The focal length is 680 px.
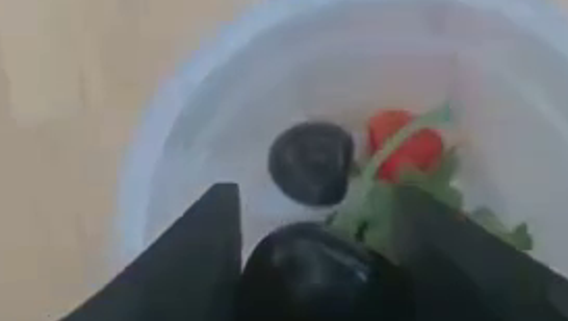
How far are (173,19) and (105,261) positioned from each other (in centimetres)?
7.7

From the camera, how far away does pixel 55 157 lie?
20.6 cm

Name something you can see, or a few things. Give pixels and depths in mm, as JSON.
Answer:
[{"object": "dark berry", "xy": [317, 313], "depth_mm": 97}]

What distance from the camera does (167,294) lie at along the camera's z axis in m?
0.072

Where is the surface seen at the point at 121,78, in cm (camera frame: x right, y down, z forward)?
(-5.1, -2.6, 20.7)

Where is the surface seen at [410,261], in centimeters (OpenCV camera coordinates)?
(1.7, 1.4, 9.5)

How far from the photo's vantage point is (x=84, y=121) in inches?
8.13

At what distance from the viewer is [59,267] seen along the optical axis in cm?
20.3

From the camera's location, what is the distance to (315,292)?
3.86 inches

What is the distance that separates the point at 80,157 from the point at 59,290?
4.1cm

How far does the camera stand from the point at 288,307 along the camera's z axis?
9.8 centimetres

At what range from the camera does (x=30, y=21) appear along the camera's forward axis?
8.26 inches

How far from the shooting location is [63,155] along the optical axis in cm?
20.6

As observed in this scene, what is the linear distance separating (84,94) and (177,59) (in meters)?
0.031
